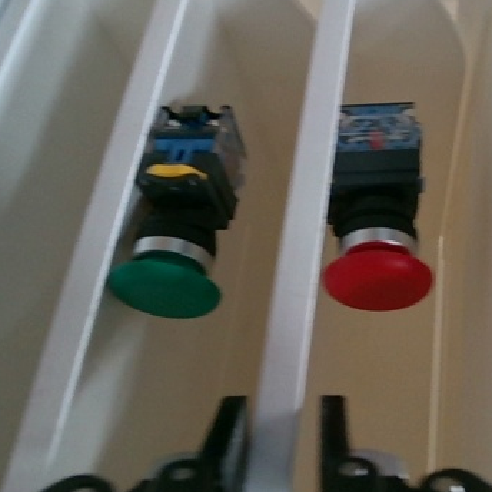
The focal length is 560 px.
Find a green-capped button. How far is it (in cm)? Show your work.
Pixel: (162, 283)
Endpoints: (107, 285), (215, 285)
Size in the image = 215 - 107 = 108 px
Real size ~ 3.5 cm
Distance from the camera = focal length * real size / size in the image = 560 * 3.5 / 108 = 18.1 cm
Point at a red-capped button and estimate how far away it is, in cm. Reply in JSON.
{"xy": [378, 276], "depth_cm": 18.3}
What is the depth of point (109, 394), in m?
0.186
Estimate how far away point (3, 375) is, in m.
0.222
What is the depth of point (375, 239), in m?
0.183
